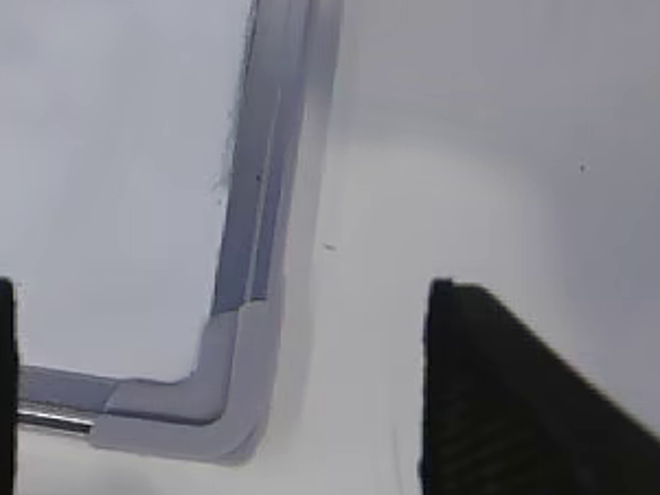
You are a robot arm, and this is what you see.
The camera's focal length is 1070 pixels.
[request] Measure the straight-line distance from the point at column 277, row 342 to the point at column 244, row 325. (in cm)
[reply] 1.6 centimeters
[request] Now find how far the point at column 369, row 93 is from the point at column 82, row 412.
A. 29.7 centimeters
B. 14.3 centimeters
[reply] B. 14.3 centimeters
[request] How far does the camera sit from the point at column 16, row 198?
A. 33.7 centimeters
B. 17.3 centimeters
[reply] A. 33.7 centimeters
